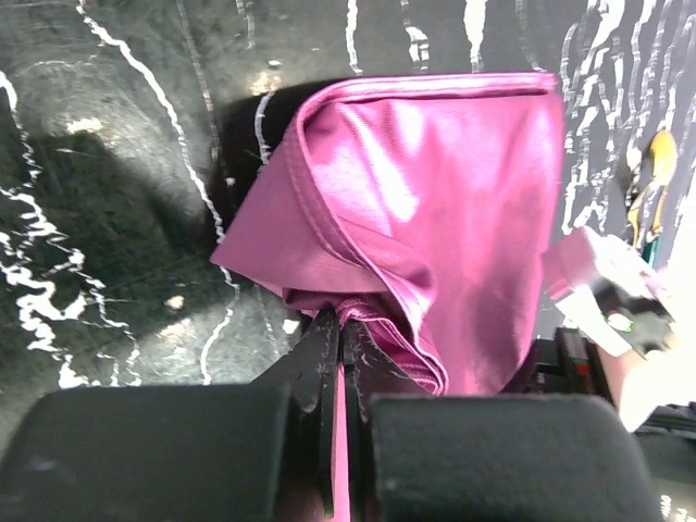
From the camera's point of view, which is nearer: the spot at (145, 309) or the spot at (369, 122)?
spot at (145, 309)
Is the distance from the camera to the spot at (446, 278) smaller than the distance from the camera to the spot at (277, 240)? Answer yes or no.
no
So how far away from us is the spot at (35, 389) in this picture? (Unit: cm) Just the number.
12.0
Where along the depth axis is the spot at (303, 374), counting from the camera? (Unit: cm) Just the number.
8.7
